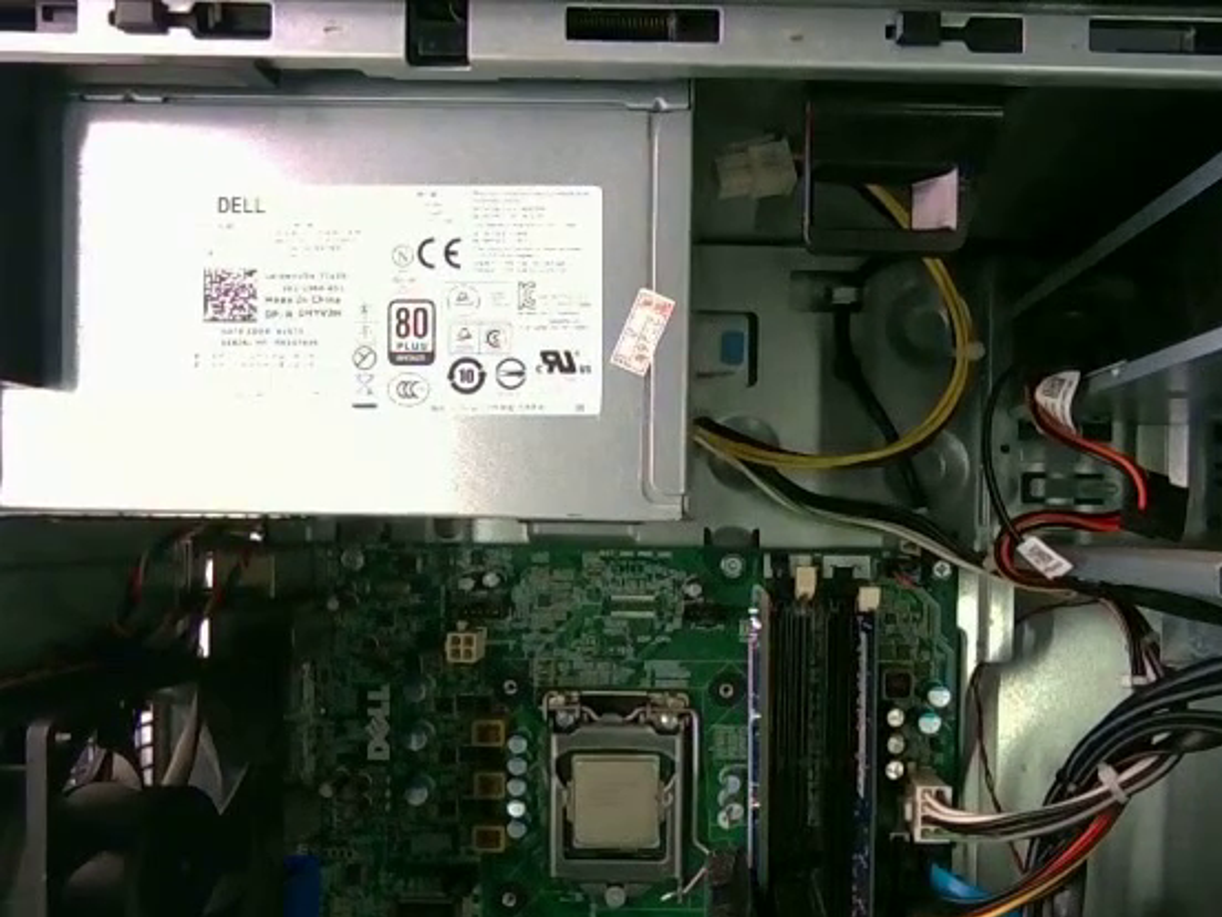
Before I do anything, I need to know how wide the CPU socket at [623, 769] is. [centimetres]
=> Just about 4.7 centimetres.
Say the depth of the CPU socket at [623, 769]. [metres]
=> It's 0.300 metres away.
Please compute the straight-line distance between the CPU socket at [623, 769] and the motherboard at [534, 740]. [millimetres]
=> It's about 33 millimetres.
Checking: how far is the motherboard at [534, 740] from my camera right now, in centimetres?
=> The motherboard at [534, 740] sits about 30.4 centimetres away.
